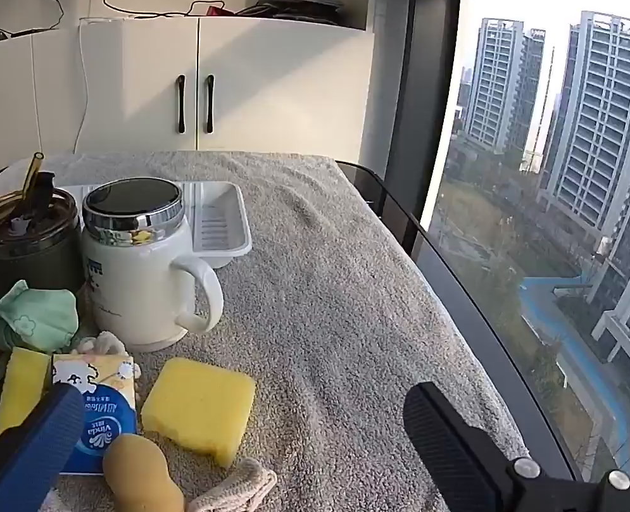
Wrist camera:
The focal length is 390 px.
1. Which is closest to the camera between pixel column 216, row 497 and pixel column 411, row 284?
pixel column 216, row 497
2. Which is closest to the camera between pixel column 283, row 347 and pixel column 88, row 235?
pixel column 88, row 235
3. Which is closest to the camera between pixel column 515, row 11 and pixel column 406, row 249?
pixel column 406, row 249
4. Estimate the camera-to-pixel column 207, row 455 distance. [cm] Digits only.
21.2
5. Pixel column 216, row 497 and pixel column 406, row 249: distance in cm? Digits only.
40.8
